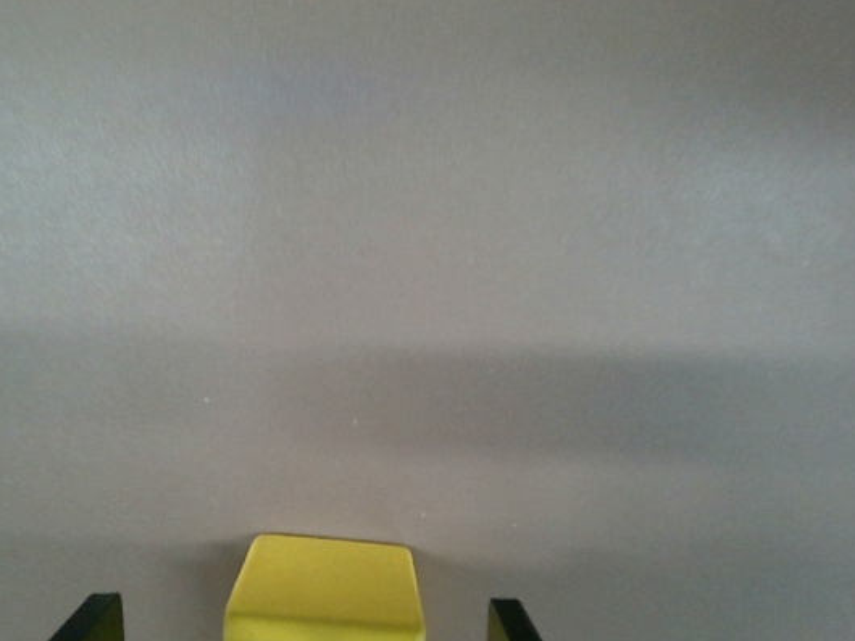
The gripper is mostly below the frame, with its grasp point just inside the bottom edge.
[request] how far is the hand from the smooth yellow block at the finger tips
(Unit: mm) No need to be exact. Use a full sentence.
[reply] Measured from the fingertips, the smooth yellow block is 12 mm away.
